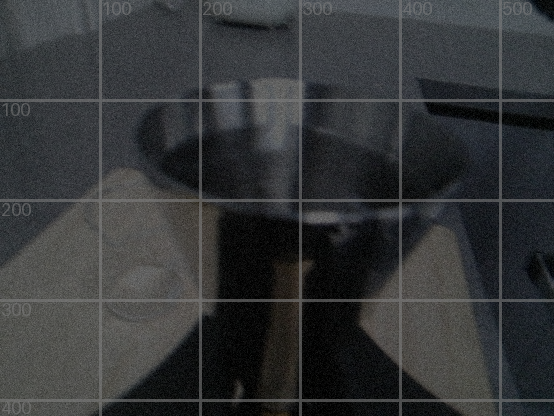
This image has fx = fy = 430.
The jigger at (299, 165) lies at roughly 10.9 cm from the camera.
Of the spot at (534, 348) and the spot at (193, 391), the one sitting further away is the spot at (534, 348).
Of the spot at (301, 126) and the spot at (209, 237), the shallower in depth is the spot at (209, 237).
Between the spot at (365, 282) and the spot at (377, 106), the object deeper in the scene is the spot at (377, 106).
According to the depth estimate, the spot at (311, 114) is 10.9 cm from the camera.
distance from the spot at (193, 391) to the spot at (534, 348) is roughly 105.0 cm
